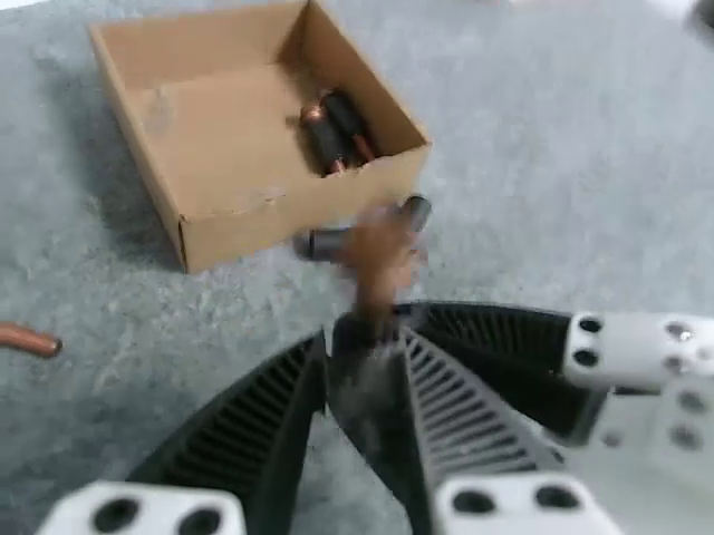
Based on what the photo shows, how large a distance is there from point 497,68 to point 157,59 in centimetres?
27.2

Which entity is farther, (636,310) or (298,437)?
(636,310)

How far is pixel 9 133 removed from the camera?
1.017ft

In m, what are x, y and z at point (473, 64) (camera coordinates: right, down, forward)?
(0.099, -0.172, 0.430)

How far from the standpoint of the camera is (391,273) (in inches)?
4.50

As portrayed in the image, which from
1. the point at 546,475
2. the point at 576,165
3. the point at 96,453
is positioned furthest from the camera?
the point at 576,165

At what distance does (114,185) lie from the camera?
303 millimetres

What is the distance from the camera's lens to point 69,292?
26.3 centimetres

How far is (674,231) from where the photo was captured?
36.2cm

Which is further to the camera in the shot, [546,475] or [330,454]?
[330,454]

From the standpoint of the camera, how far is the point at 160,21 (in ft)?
1.032

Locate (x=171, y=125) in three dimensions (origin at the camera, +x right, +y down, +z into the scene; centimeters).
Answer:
(-12.2, -9.3, 33.3)

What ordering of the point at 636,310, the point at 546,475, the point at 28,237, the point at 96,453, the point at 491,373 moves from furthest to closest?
1. the point at 636,310
2. the point at 28,237
3. the point at 96,453
4. the point at 491,373
5. the point at 546,475

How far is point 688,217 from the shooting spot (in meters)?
0.372

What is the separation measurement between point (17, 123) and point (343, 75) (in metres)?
0.211

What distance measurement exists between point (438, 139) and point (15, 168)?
27.6 centimetres

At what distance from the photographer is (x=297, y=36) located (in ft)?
1.238

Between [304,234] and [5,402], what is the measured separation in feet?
0.560

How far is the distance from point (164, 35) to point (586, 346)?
12.45 inches

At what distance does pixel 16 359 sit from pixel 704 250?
42.8 cm

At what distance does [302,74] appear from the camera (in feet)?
1.265

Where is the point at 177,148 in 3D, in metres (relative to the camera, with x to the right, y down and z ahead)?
(-0.115, -0.075, 0.324)

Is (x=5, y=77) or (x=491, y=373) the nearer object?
(x=491, y=373)
